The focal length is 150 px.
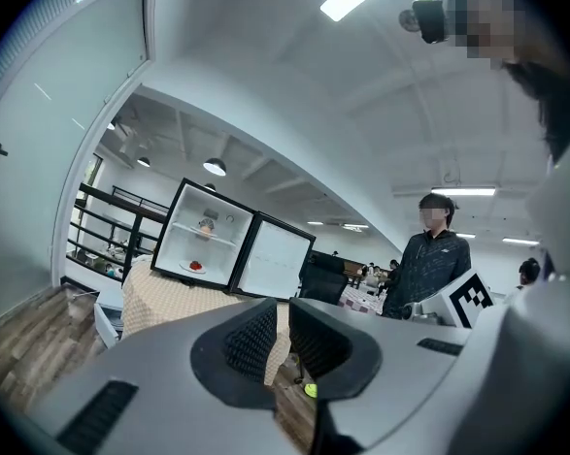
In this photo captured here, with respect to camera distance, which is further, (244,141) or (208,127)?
(208,127)

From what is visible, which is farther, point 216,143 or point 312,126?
point 216,143

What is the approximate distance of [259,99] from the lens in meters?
1.57

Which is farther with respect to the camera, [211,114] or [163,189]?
[163,189]

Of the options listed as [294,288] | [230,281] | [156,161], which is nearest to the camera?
[230,281]

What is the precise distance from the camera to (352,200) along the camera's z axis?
2.60 meters

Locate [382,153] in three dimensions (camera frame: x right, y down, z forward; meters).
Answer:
(2.127, -1.599, 2.678)

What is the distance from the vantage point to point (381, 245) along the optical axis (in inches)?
193.55

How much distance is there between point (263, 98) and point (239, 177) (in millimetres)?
3309

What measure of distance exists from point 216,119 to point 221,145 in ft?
8.36

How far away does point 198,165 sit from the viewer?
4050mm

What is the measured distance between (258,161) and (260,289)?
155.55 inches

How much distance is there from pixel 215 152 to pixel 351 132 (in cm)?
361.6

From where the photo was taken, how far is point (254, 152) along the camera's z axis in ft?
11.85

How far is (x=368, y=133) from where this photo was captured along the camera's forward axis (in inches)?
93.19

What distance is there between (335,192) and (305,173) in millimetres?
653

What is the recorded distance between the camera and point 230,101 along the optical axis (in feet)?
4.53

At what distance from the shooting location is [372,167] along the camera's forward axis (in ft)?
9.82

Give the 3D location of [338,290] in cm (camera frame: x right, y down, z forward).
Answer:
(59.8, 70.7, 152.8)

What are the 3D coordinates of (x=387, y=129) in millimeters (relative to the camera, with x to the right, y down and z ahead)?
(1912, -1797, 2089)

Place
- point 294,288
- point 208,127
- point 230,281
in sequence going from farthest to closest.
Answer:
point 208,127
point 294,288
point 230,281

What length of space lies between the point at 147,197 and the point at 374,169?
6388 millimetres

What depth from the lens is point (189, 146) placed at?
347.5cm
